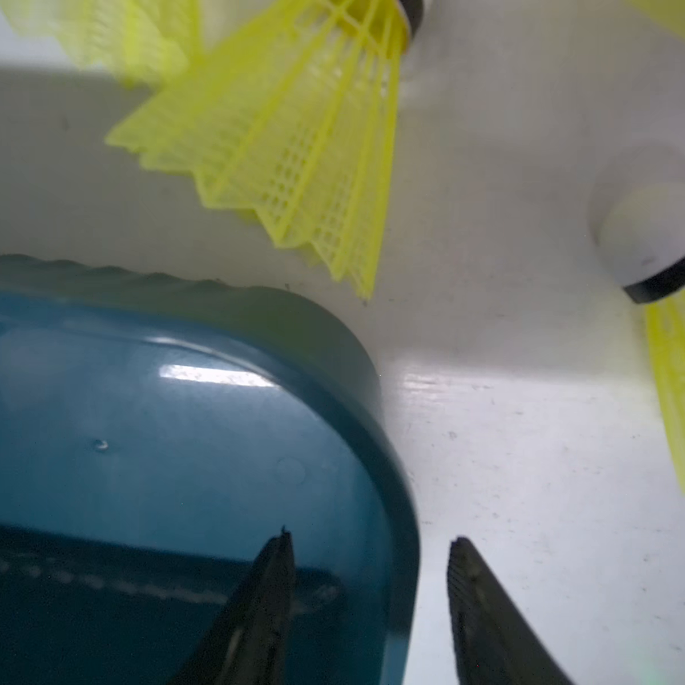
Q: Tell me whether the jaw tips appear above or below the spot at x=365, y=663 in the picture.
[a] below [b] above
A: b
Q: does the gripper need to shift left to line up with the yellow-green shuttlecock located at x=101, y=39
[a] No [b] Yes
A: b
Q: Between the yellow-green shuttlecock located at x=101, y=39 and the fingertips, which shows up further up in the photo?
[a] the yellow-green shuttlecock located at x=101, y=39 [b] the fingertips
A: a
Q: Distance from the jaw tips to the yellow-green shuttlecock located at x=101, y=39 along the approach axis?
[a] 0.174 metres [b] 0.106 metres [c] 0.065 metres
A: c
